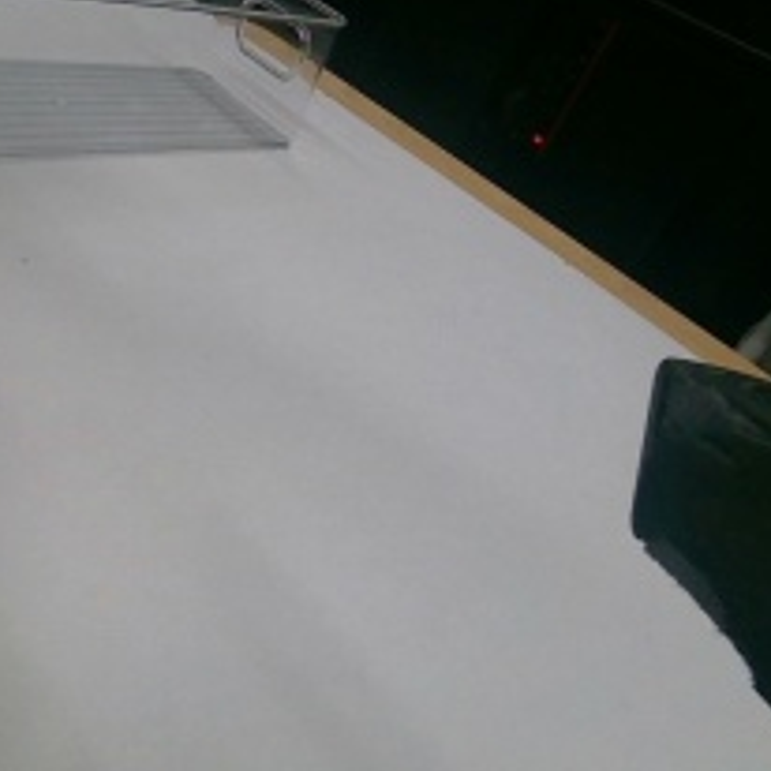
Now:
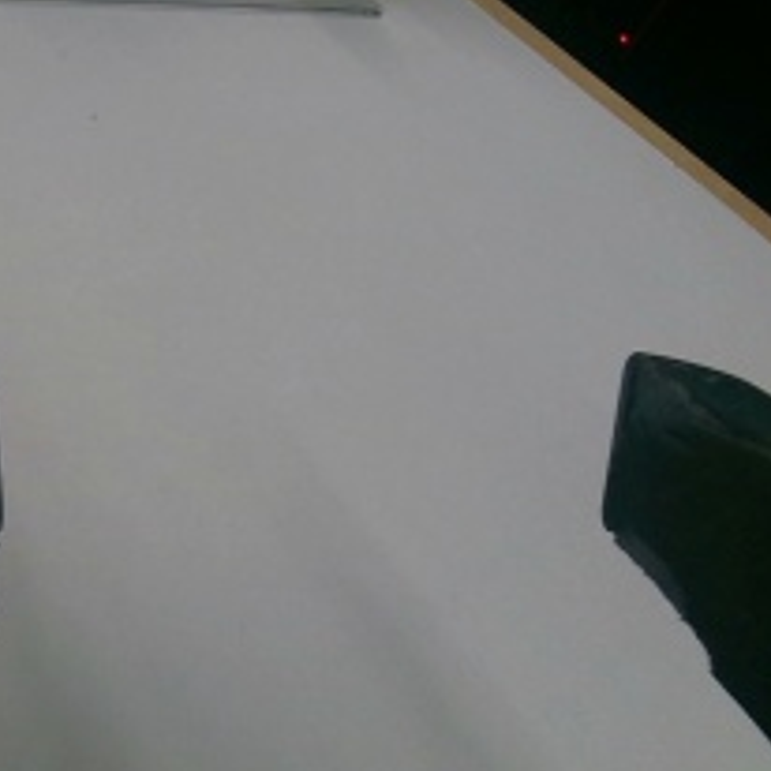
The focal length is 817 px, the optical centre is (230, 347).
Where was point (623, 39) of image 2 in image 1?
[537, 139]
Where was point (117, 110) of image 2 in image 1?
[46, 252]
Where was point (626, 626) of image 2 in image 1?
[527, 689]
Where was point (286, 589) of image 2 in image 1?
[208, 677]
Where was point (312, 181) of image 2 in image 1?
[227, 303]
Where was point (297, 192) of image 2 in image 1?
[213, 314]
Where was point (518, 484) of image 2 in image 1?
[423, 565]
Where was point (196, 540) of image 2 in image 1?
[124, 639]
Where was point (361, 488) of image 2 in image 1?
[276, 580]
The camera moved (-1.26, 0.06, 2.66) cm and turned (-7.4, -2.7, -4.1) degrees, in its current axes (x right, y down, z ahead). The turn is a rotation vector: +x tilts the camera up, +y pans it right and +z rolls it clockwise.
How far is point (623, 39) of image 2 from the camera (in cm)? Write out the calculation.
In image 1: (537, 139)
Lens distortion: small
Corrected for the turn = (537, 139) rotated by (7.4, 2.7, 4.1) degrees = (615, 43)
Disparity in x = 615 - 623 = -8 px, too small to triangulate
Depth by eye ≈ 183.1 cm
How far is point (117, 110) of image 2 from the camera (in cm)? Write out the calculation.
In image 1: (46, 252)
Lens distortion: small
Corrected for the turn = (46, 252) rotated by (7.4, 2.7, 4.1) degrees = (93, 132)
Disparity in x = 93 - 117 = -24 px
Pixels from centre = 93 - 230 = -137 px
Depth = (focal length · move right - pixels from centre · move ahead) / disparity = (817 · (-1.26) - (-137) · 2.66) / (-24) = (-1029.42 - (-364.42)) / (-24) = -665 / (-24) = 27.7 cm
